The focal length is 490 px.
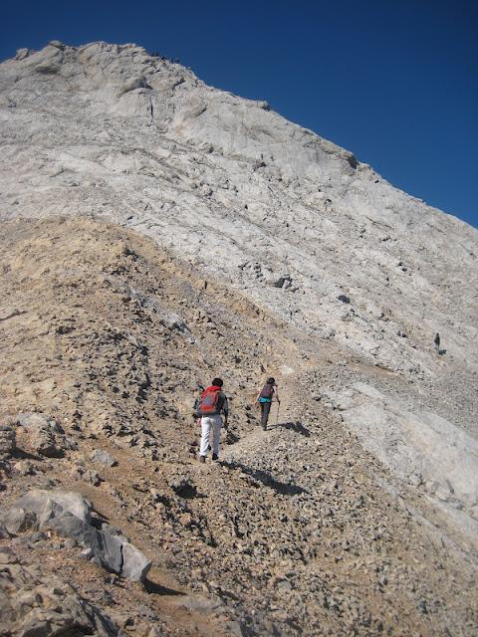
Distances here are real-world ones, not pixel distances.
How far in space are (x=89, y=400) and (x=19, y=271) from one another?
1013 centimetres

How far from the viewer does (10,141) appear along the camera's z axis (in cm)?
3334

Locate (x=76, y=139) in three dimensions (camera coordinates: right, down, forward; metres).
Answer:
(-11.02, -12.10, 33.38)

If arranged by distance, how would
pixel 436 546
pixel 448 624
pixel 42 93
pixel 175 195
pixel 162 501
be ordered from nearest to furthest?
pixel 162 501
pixel 448 624
pixel 436 546
pixel 175 195
pixel 42 93

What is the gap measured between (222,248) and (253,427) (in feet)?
41.5

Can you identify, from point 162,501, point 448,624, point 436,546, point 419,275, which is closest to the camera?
point 162,501

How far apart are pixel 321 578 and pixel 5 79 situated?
46.7m

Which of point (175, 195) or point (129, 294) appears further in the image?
point (175, 195)

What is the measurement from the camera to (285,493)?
1029cm

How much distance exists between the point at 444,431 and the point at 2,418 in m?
13.3

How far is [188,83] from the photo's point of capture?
44.8 m

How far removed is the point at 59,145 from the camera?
32.3m

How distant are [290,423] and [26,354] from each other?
693cm

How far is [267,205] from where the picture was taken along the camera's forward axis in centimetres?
3172

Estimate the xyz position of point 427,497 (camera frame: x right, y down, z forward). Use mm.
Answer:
(5118, 4848, 13375)

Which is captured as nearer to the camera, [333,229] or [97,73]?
[333,229]

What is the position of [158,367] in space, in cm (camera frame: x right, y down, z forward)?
(-215, 132, 1323)

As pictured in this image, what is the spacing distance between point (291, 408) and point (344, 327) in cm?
888

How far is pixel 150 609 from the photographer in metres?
4.84

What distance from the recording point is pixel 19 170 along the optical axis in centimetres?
3003

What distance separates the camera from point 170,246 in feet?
76.5

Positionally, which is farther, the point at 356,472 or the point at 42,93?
the point at 42,93

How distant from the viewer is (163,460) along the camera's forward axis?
9227 mm
